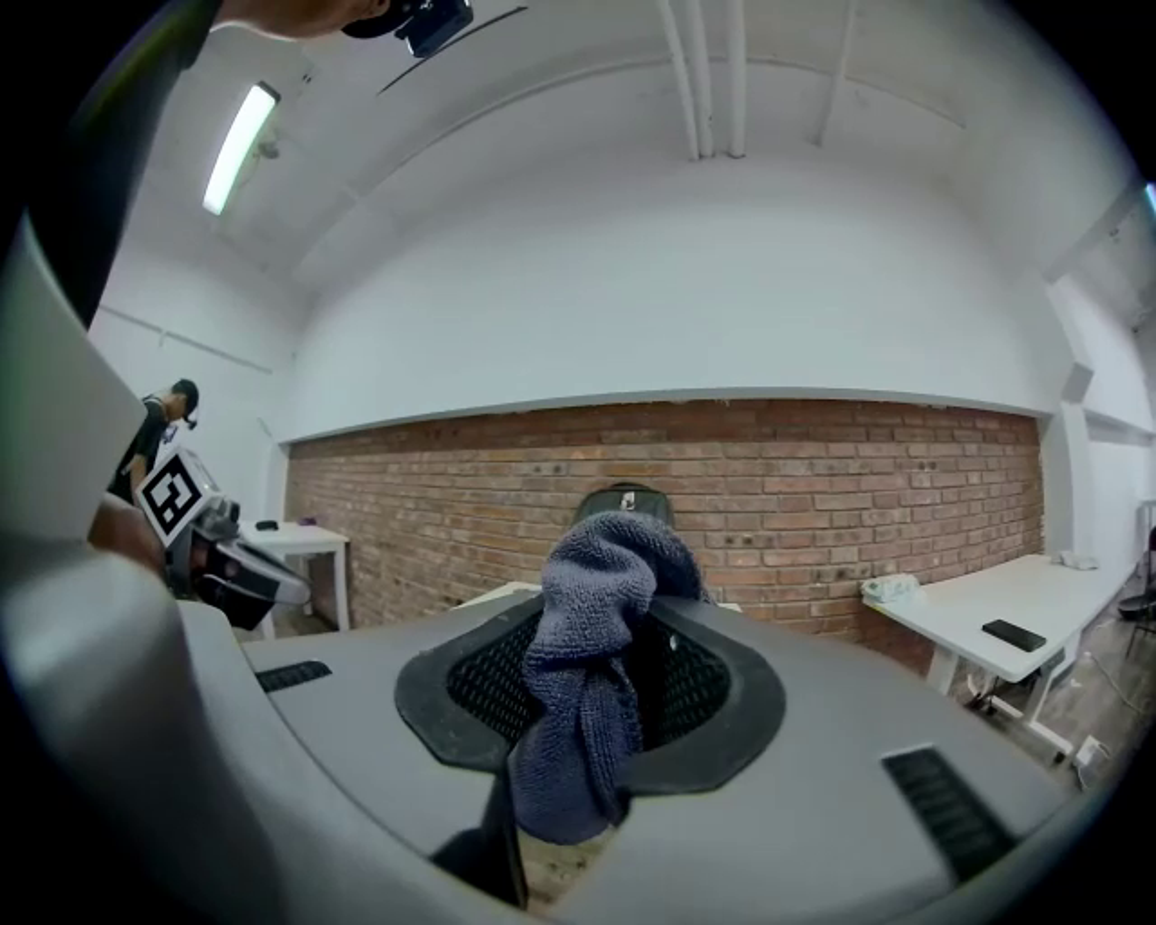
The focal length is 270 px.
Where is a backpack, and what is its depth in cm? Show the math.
Pixel: (624, 495)
Edges: (583, 502), (671, 505)
Apparent size = √((671 - 583)² + (505 - 502)²) = 88 px
True size ≈ 27.3 cm
Depth = focal length × true size / apparent size = 270 × 27.3 / 88 = 83.8 cm
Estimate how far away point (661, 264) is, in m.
0.863
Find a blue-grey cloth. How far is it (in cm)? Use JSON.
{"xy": [616, 560], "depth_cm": 8.8}
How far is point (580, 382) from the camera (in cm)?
88.0
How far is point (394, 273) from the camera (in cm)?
145.8
